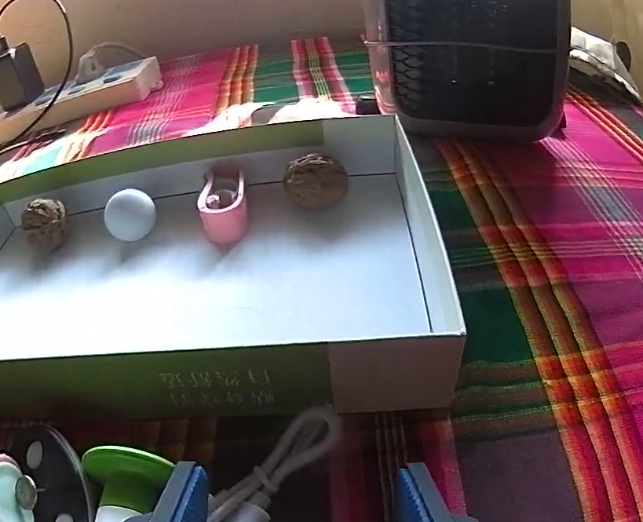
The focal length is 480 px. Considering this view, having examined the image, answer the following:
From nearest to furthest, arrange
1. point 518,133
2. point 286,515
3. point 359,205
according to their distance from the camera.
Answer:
point 286,515 < point 359,205 < point 518,133

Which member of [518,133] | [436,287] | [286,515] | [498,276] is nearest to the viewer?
[286,515]

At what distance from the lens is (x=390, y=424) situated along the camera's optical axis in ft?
0.473

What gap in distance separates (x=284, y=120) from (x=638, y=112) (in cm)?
29.8

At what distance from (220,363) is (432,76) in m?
0.205

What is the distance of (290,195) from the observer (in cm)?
22.8

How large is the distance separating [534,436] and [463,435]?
2.4 centimetres

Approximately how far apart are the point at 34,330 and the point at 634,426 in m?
0.248

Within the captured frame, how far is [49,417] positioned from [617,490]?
7.79 inches

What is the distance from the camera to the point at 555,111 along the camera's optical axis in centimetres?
25.2

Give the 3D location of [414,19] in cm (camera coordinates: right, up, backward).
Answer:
(5.1, 13.4, -23.9)

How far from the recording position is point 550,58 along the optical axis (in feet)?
0.758

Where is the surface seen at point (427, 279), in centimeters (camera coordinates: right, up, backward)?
(4.0, -0.6, -18.2)

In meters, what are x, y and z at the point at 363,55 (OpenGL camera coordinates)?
(0.043, 0.207, -0.451)

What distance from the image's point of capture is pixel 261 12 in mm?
522

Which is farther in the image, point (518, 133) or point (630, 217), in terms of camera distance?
point (518, 133)

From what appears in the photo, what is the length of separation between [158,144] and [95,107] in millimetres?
235

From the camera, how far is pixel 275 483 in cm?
12.5

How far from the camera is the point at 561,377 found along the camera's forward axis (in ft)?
0.495

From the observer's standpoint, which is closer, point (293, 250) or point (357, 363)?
point (357, 363)

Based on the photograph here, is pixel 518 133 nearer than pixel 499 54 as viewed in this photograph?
No

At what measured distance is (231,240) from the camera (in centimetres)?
22.1

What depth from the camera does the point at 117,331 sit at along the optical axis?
18.6 cm
